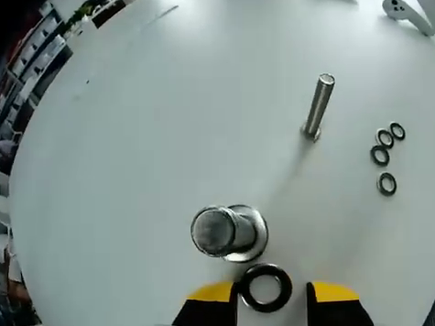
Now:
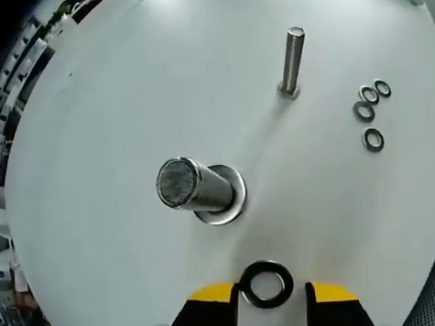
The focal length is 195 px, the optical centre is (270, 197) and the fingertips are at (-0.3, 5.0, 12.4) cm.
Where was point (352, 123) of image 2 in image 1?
[368, 166]
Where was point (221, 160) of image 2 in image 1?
[243, 199]
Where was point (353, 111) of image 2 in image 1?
[370, 155]
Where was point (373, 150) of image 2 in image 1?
[386, 194]
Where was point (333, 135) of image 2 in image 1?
[350, 178]
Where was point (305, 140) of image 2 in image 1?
[324, 183]
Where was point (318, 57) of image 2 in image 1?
[338, 95]
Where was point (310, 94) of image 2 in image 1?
[330, 136]
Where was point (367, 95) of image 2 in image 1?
[383, 139]
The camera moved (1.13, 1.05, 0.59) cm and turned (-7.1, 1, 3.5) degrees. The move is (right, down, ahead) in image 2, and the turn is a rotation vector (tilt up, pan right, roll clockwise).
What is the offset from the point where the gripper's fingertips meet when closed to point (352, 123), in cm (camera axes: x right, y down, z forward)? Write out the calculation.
Match in image 1: (368, 166)
Lens distortion: significant, but it mostly cancels in the depth
Without the rotation = (368, 166) rotated by (7.1, -1, -3.5) degrees = (364, 135)
Shift in x = 364 - 352 = 12 px
Pixels from centre = 364 - 270 = 94 px
Depth = (focal length × move right - pixels from centre × move ahead) / shift = (195 × 1.13 - 94 × 0.59) / 12 = (220.35 - 55.46) / 12 = 164.89 / 12 = 13.7 cm
Right of the camera ≈ 6.5 cm
Down from the camera ≈ -6.0 cm
From the fingertips = (right, down, depth) - fingertips = (6.5, -6.0, 13.7) - (-0.3, 5.0, 12.4) = (6.8, -11.0, 1.3) cm
Between the fingers? no
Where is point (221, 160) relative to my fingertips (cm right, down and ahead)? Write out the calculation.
Match in image 1: (243, 199)
Lens distortion: small
Without the rotation = (243, 199) rotated by (7.1, -1, -3.5) degrees = (239, 176)
Shift in x = 239 - 221 = 18 px
Pixels from centre = 239 - 270 = -31 px
Depth = (focal length × move right - pixels from centre × move ahead) / shift = (195 × 1.13 - (-31) × 0.59) / 18 = (220.35 - (-18.29)) / 18 = 238.64 / 18 = 13.3 cm
Right of the camera ≈ -3.5 cm
Down from the camera ≈ -2.6 cm
From the fingertips = (right, down, depth) - fingertips = (-3.5, -2.6, 13.3) - (-0.3, 5.0, 12.4) = (-3.2, -7.6, 0.9) cm
Between the fingers? no
